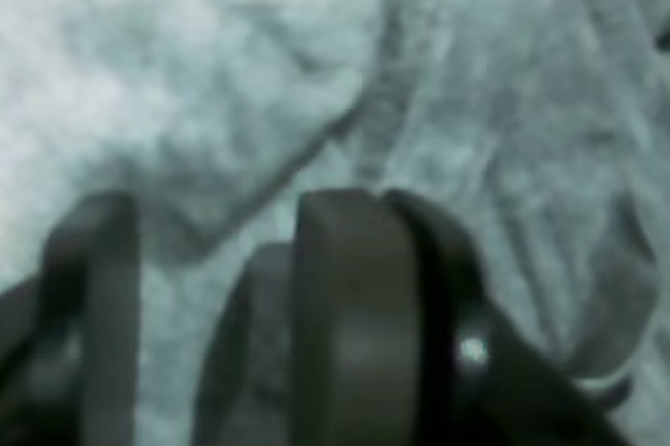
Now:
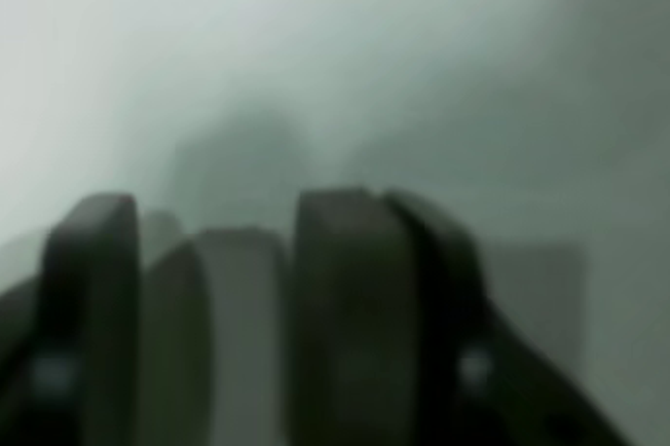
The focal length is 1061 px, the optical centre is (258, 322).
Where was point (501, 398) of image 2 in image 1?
on the gripper
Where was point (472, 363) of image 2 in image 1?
on the gripper
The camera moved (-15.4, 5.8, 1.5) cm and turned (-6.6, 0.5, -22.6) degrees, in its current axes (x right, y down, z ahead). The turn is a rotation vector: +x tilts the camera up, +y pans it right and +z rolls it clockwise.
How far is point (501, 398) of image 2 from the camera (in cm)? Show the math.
Same point in image 1: it moves with the camera, so can't triangulate
Depth ~ 8.6 cm
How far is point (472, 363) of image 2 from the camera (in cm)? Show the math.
Same point in image 1: it moves with the camera, so can't triangulate
Depth ~ 8.6 cm
